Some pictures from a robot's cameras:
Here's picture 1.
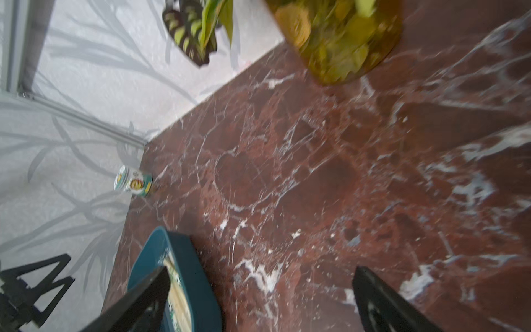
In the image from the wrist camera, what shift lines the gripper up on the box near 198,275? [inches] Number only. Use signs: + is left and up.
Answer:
(4.3, -8.4)
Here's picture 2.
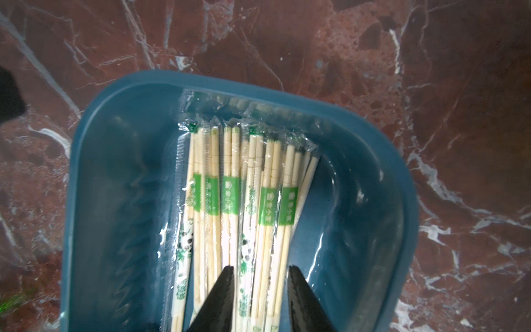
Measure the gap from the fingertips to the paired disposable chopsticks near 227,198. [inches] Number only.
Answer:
2.4
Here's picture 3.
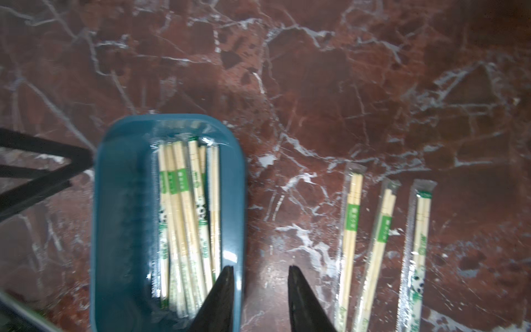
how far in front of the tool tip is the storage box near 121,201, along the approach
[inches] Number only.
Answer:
4.8
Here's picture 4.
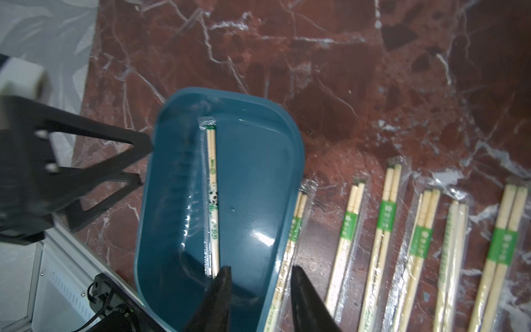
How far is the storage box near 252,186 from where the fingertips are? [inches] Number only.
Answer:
5.5
